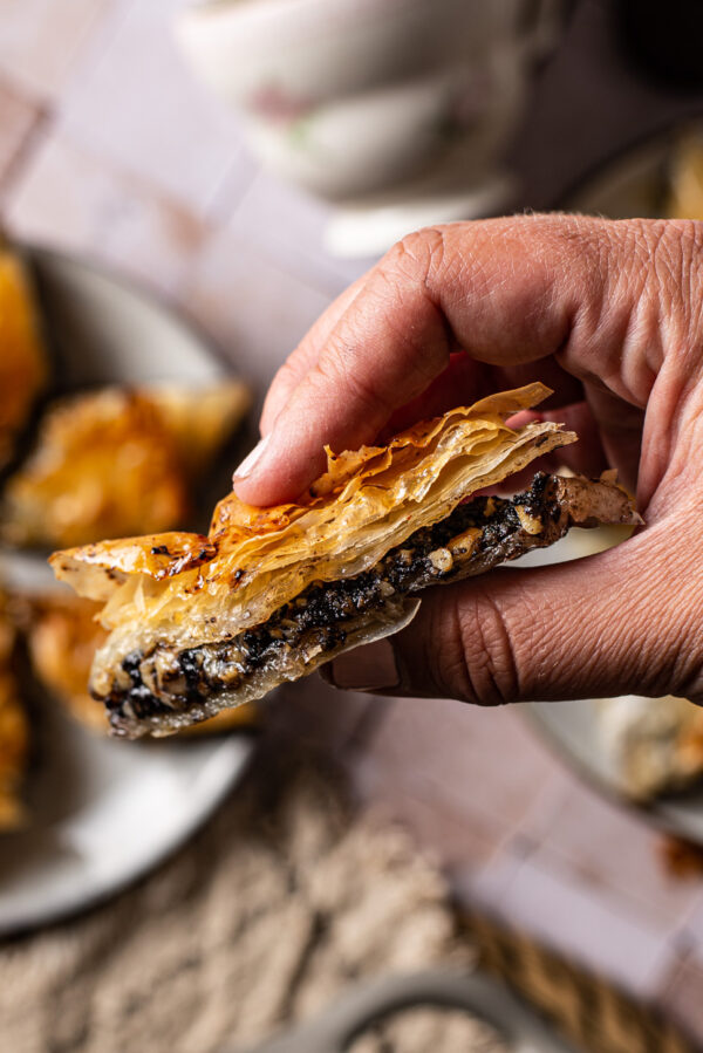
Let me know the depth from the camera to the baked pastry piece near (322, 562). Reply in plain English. Seen from the camera, the baked pastry piece near (322, 562) lies at a depth of 25.5 centimeters.
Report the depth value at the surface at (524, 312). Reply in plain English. The camera sees the surface at (524, 312) at a depth of 28.1 centimeters.
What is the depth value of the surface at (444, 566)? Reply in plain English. The surface at (444, 566) appears at a camera distance of 25.4 centimeters.
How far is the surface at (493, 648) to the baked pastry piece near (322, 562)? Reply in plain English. As the crow flies, the surface at (493, 648) to the baked pastry piece near (322, 562) is 3.5 centimeters.
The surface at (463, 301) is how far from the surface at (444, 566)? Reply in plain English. Taking depth into account, the surface at (444, 566) and the surface at (463, 301) are 5.7 centimeters apart.
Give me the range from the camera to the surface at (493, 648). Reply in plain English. The distance between the lens and the surface at (493, 648) is 26.5 centimeters.
